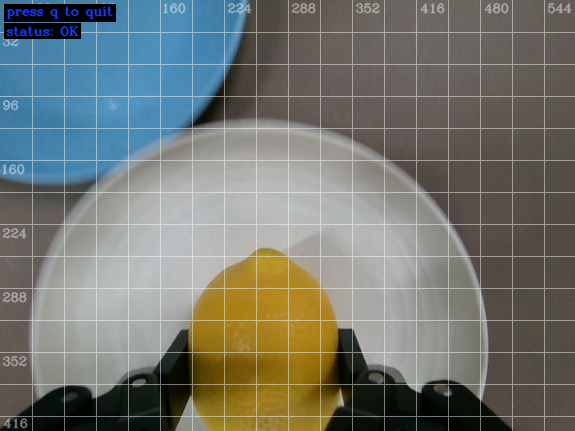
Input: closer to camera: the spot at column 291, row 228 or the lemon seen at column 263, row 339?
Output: The lemon seen at column 263, row 339.
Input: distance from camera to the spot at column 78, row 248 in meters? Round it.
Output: ~0.16 m.
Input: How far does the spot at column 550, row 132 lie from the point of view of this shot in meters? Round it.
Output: ~0.19 m.
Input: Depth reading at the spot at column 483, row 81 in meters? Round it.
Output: ~0.19 m.
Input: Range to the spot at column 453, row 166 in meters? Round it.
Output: ~0.19 m.
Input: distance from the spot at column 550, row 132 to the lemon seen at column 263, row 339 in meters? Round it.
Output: ~0.19 m.
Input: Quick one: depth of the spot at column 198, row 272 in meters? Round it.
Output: ~0.19 m.
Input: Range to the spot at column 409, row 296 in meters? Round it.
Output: ~0.18 m.
